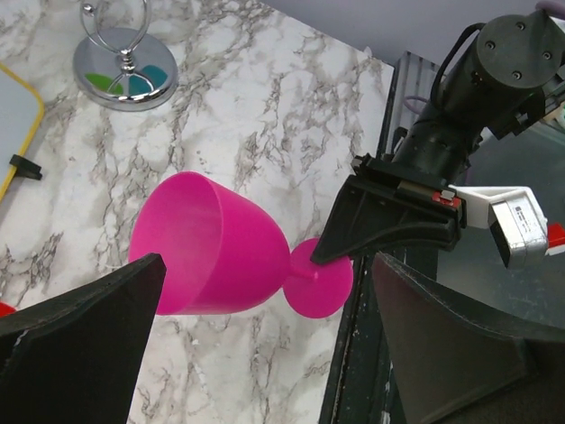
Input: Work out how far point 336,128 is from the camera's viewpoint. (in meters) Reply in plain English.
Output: Somewhere near 0.621 metres.
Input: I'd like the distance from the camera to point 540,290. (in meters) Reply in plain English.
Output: The camera is 0.611 metres from point 540,290.
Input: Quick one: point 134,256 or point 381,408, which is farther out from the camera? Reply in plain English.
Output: Probably point 381,408.
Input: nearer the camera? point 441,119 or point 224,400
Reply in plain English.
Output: Point 441,119.
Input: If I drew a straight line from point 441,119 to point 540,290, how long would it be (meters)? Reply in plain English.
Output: Close to 0.493 metres.
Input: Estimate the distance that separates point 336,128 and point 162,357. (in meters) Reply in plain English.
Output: They're about 0.448 metres apart.
